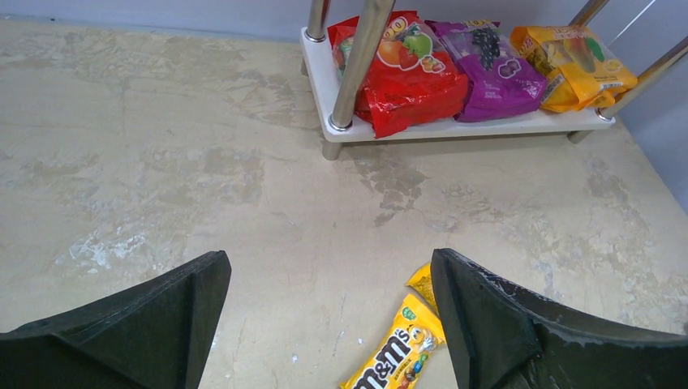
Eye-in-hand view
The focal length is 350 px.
If you push the red pouch at pixel (414,88) sideways from its right side, as seen from the camera, does it move away from the gripper or toward the gripper? Answer: Toward the gripper.
To move the purple pouch at pixel (507,87) farther from the middle of the picture, which way would it have to go, left or right? Answer: Right.
